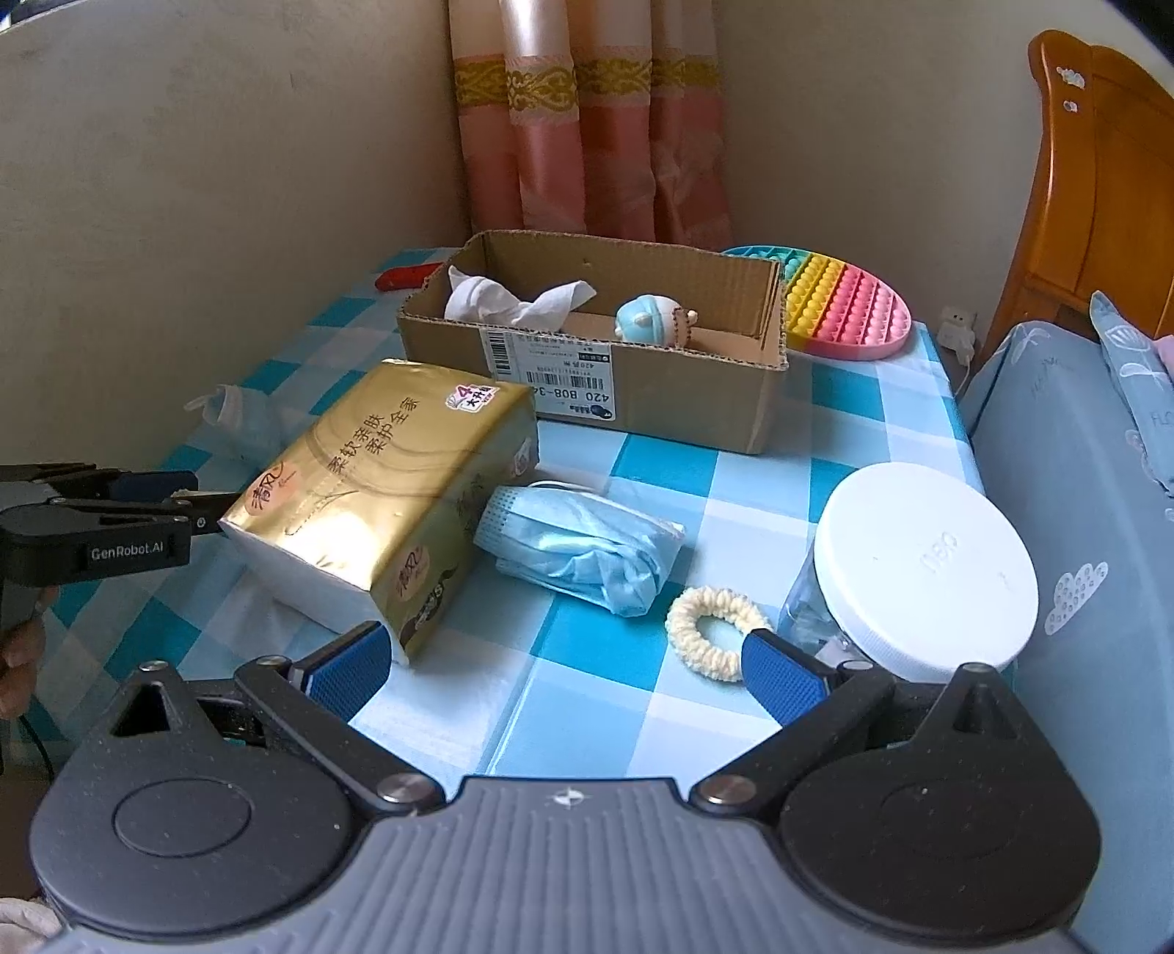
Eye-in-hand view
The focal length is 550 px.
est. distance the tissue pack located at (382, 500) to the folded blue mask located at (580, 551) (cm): 8.3
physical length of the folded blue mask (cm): 8.4
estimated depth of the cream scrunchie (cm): 22.6
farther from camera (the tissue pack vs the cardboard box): cardboard box
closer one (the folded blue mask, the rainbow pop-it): folded blue mask
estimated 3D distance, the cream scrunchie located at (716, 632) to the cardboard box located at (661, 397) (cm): 13.0
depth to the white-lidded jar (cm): 16.6
